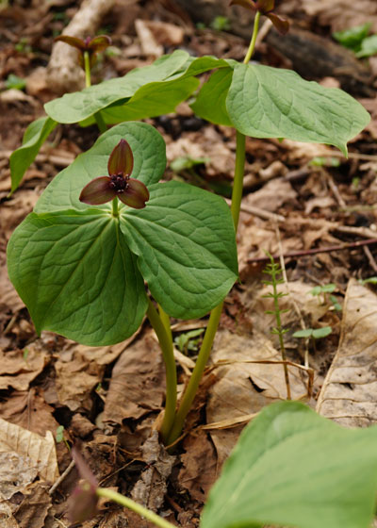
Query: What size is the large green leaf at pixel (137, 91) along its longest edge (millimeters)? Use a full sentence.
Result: In the real world, the longest dimension of the large green leaf at pixel (137, 91) is about 142 mm.
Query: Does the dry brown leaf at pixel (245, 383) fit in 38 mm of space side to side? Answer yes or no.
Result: no
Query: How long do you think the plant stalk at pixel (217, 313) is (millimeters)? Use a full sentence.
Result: The object referred to as the plant stalk at pixel (217, 313) is roughly 340 mm long.
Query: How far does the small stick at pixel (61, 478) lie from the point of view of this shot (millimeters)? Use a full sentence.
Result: The distance from the camera to the small stick at pixel (61, 478) is 571 mm.
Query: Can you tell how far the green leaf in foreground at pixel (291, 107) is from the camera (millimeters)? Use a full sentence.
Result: Measured from the camera, the green leaf in foreground at pixel (291, 107) is 520 mm away.
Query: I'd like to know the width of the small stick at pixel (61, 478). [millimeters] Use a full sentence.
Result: The small stick at pixel (61, 478) measures 4 mm across.
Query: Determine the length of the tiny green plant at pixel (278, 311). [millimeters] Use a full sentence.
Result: Taking its longest dimension, the tiny green plant at pixel (278, 311) measures about 115 mm.
